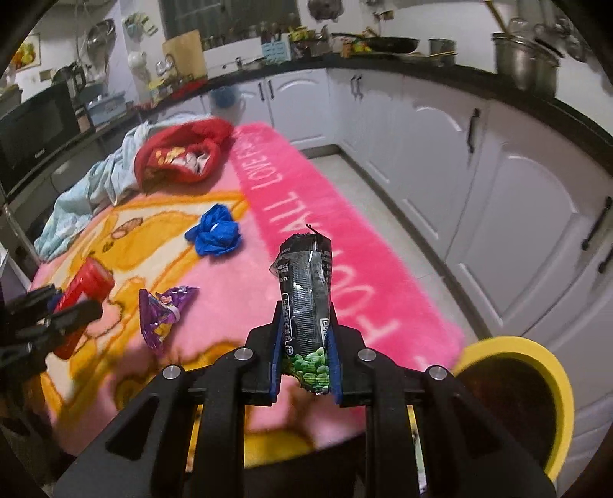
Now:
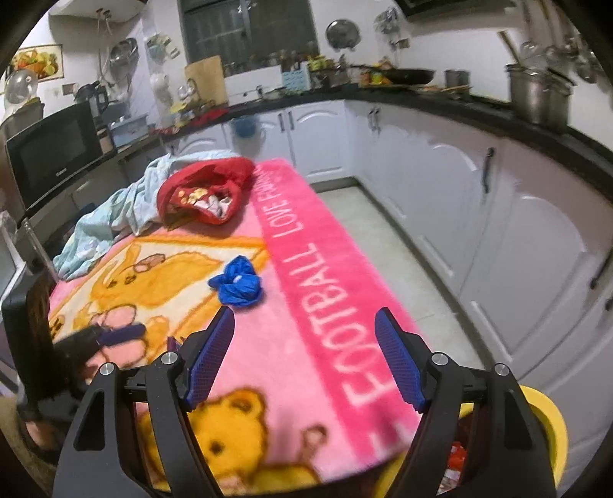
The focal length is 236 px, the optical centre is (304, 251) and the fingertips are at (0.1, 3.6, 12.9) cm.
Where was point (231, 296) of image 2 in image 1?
[208, 245]
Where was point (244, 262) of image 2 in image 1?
[221, 210]
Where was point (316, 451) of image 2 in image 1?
[307, 410]
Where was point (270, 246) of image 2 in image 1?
[249, 197]
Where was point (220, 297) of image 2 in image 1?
[197, 249]
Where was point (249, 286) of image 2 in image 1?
[226, 232]
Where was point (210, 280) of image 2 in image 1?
[187, 232]
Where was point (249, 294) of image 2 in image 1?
[226, 241]
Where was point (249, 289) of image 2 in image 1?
[226, 235]
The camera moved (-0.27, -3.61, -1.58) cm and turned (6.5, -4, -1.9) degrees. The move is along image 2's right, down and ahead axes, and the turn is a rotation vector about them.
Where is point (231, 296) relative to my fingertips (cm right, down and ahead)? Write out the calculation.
Same point in image 1: (208, 245)
Lens distortion: too large to triangulate
Depth ≈ 27.6 cm
Right of the camera ≈ -9.0 cm
Down from the camera ≈ 5.5 cm
From the fingertips = (right, down, depth) - fingertips = (-9.0, 5.5, 27.6) - (0.1, 3.6, 12.9) = (-9.1, 1.9, 14.7) cm
Between the fingers? no
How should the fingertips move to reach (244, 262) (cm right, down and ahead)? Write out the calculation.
Same point in image 1: (221, 210)
Lens distortion: too large to triangulate
Depth ≈ 30.1 cm
Right of the camera ≈ -7.9 cm
Down from the camera ≈ 1.5 cm
From the fingertips = (right, down, depth) - fingertips = (-7.9, 1.5, 30.1) - (0.1, 3.6, 12.9) = (-8.0, -2.1, 17.2) cm
Between the fingers? no
